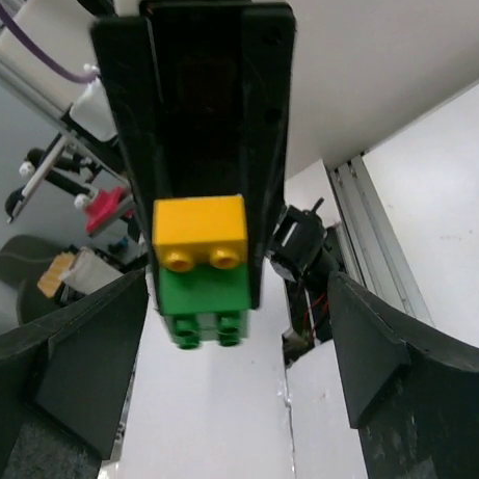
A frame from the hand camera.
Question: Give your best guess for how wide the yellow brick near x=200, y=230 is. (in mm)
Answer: A gripper closing on the yellow brick near x=200, y=230 needs an opening of about 33mm.

